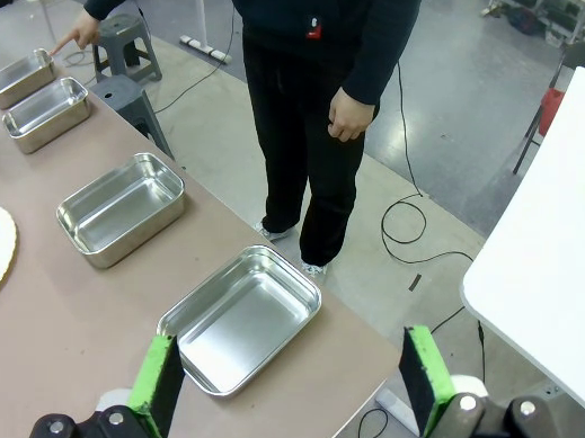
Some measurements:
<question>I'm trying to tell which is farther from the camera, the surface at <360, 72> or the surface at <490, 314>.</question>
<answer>the surface at <360, 72></answer>
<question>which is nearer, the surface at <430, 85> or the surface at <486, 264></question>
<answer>the surface at <486, 264></answer>
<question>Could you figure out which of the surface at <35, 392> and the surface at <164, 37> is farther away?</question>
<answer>the surface at <164, 37></answer>
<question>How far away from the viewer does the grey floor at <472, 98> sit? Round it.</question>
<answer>~2.4 metres</answer>
